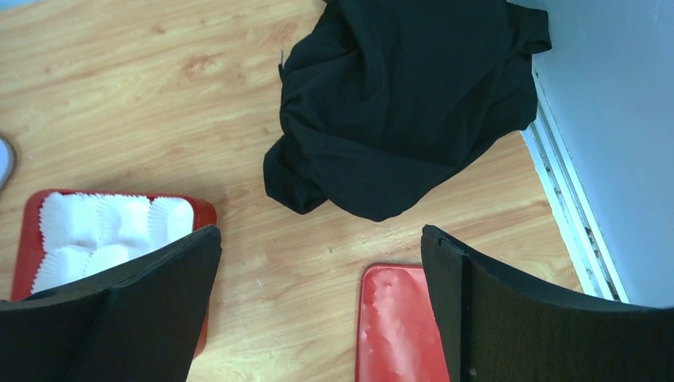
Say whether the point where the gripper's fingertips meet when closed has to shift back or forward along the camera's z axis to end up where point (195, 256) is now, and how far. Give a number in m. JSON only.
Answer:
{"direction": "back", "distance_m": 0.028}

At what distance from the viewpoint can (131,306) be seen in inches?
3.28

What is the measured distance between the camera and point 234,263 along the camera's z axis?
1.326 ft

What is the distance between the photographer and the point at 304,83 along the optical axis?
1.145 feet

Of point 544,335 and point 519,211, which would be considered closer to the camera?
point 544,335

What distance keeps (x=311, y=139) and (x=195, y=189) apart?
17.4cm

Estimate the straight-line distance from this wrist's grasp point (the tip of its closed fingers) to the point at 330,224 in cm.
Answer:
26.1

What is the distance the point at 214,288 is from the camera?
1.316 ft

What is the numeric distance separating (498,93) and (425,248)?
33.1cm

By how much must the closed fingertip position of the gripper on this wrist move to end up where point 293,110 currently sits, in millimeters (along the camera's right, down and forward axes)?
(-35, -99, 195)

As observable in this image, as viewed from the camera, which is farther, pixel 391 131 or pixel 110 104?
pixel 110 104

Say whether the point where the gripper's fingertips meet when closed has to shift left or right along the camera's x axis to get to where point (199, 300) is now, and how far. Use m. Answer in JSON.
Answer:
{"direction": "left", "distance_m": 0.043}

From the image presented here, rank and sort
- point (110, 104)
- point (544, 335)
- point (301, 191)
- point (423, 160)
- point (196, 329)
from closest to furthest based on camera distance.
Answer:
1. point (544, 335)
2. point (196, 329)
3. point (423, 160)
4. point (301, 191)
5. point (110, 104)

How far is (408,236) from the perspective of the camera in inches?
16.02

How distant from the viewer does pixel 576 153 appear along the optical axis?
0.459 m

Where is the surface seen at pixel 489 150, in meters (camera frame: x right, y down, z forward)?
(0.191, -0.048, 0.419)

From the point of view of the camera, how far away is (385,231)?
408mm

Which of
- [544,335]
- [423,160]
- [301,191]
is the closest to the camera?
[544,335]

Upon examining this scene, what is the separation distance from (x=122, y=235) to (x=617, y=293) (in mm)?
627

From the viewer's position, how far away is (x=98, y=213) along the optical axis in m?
0.393

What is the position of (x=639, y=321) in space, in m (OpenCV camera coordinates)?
(0.040, 0.017, 0.044)

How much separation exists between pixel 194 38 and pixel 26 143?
0.808 feet

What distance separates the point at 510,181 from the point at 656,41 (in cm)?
18.2

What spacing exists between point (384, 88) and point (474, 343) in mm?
305

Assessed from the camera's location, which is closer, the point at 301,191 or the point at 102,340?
the point at 102,340

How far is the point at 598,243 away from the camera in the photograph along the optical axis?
456mm

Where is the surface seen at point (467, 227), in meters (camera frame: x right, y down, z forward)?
(0.160, 0.046, 0.408)
